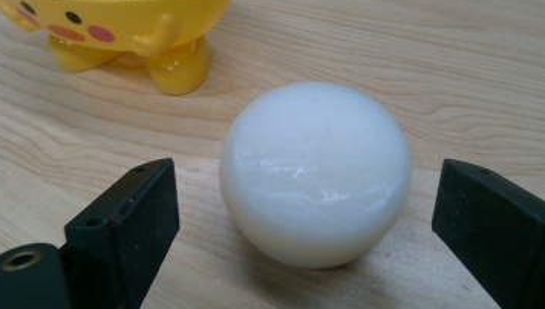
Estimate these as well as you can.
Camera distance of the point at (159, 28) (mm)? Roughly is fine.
134
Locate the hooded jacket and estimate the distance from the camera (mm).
Not visible
